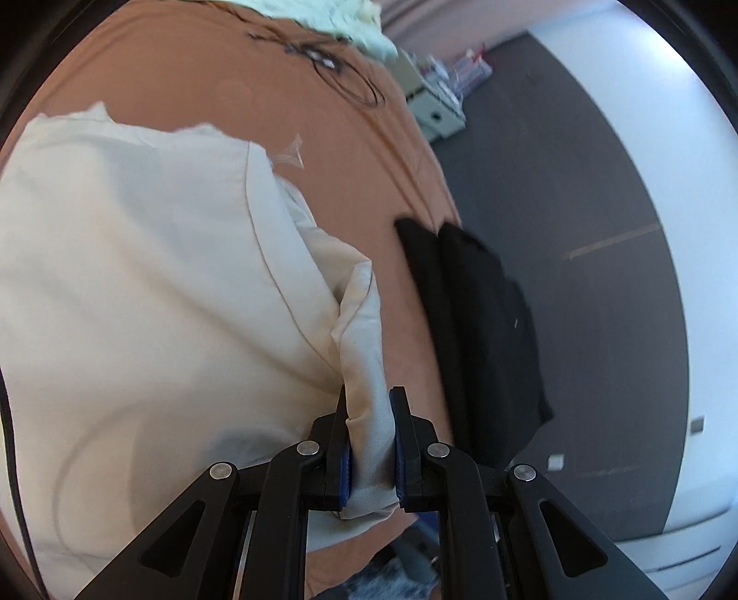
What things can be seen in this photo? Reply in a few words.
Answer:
Gripper, several pieces of cloth, a thin cable, a small box, floor, wall
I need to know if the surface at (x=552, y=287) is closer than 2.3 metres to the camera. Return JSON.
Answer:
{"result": true}
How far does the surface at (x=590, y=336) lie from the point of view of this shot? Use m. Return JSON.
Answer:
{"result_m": 1.026}
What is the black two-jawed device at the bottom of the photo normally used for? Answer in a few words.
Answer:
Grasping and holding objects
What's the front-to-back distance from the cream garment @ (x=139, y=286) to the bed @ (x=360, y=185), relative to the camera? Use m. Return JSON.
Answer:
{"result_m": 0.229}
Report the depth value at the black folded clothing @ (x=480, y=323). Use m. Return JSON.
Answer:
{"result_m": 0.331}
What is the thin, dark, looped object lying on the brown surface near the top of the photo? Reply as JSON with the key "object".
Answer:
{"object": "cable"}
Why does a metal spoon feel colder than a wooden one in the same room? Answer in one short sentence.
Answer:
Metal conducts heat away from your hand faster than wood does.
